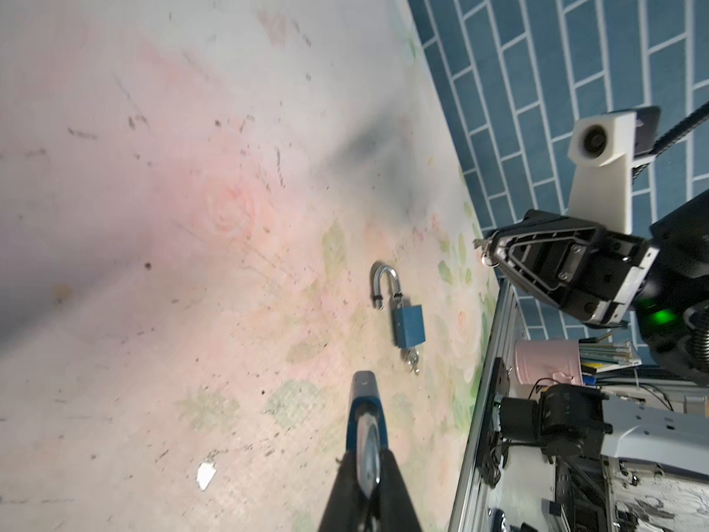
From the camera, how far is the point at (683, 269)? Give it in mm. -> 216 mm
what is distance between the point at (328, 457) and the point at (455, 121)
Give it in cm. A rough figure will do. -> 56 cm
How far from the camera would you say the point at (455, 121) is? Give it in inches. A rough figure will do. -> 22 in
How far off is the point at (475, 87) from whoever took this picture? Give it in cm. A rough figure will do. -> 53 cm
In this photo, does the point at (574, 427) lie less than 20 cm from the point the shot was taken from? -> no
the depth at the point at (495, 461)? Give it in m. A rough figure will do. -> 0.42 m
